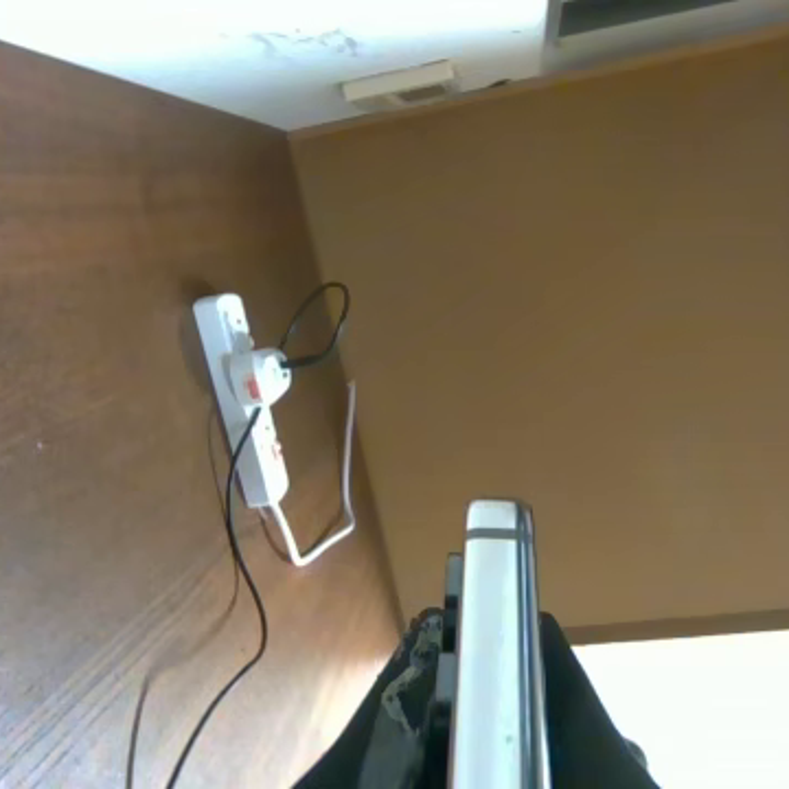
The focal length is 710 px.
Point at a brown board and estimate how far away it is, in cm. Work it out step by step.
Position in the image: (601, 231)
Opposite edges: (579, 74), (701, 631)
Span in pixels = sqrt((701 - 579)^2 + (631 - 74)^2) = 570 px
True span ≈ 83.0 cm
Distance from the camera = focal length * true span / span in pixels = 710 * 83.0 / 570 = 103.4 cm
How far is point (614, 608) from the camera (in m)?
1.110
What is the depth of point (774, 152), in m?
0.935
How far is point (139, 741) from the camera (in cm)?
47.5
